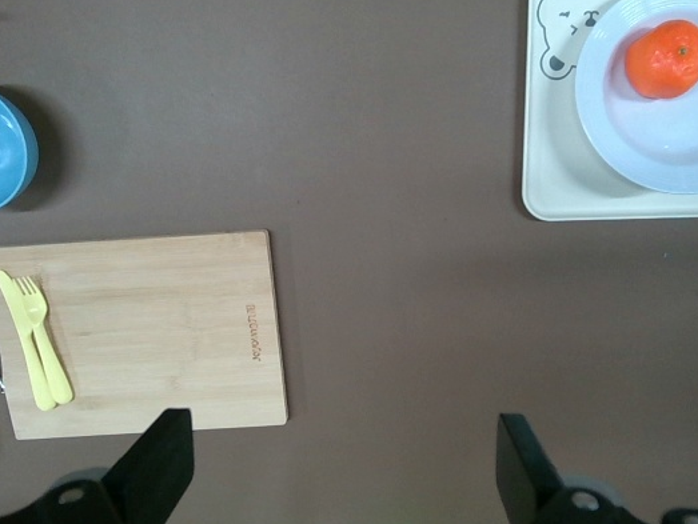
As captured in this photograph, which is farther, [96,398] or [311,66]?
[96,398]

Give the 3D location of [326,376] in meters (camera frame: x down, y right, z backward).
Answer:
(0.138, -0.027, -0.631)

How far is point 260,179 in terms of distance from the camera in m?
0.576

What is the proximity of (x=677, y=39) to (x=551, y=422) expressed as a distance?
45.2cm

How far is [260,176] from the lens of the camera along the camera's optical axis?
575 mm

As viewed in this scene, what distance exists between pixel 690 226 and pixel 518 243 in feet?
0.663

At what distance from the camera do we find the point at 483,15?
1.730 feet

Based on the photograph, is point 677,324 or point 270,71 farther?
point 677,324

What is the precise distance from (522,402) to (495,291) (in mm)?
149

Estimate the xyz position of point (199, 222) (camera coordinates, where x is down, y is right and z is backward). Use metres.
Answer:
(-0.045, -0.167, -0.589)

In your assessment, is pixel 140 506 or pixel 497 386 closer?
pixel 140 506

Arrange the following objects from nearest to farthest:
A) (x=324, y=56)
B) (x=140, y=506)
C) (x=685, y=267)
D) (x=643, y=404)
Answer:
(x=140, y=506) < (x=324, y=56) < (x=685, y=267) < (x=643, y=404)

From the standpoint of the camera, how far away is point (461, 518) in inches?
26.54

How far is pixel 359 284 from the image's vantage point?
60.3 cm

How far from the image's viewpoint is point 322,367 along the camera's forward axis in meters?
0.628

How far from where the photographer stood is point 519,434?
132mm

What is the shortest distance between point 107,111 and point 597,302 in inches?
23.33

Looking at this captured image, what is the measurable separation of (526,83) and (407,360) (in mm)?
344

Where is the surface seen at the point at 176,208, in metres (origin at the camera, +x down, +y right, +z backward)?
(-0.060, -0.191, -0.586)

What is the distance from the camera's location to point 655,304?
0.596m

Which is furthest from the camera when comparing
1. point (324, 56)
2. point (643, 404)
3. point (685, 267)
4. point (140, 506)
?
point (643, 404)

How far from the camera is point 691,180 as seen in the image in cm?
55.6

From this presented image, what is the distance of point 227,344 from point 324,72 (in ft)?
1.068
